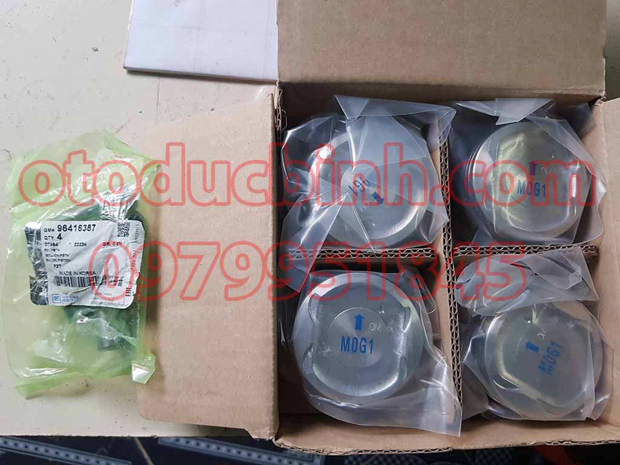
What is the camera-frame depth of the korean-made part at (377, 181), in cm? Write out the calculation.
Opposite edges: (453, 109), (286, 284)
Real size parallel to the image plane ≈ 16.4 cm
Apparent size = √((453 - 286)² + (284 - 109)²) = 242 px
Focal length ≈ 470 px
Depth = focal length × real size / apparent size = 470 × 16.4 / 242 = 31.9 cm
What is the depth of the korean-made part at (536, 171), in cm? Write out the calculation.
Opposite edges: (450, 180), (604, 180)
Real size parallel to the image plane ≈ 10.8 cm
Apparent size = 604 - 450 = 154 px
Depth = focal length × real size / apparent size = 470 × 10.8 / 154 = 33.0 cm
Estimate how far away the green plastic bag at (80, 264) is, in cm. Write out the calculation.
Opposite edges: (80, 137), (75, 390)
Real size parallel to the image plane ≈ 17.0 cm
Apparent size = √((80 - 75)² + (390 - 137)²) = 253 px
Depth = focal length × real size / apparent size = 470 × 17.0 / 253 = 31.6 cm
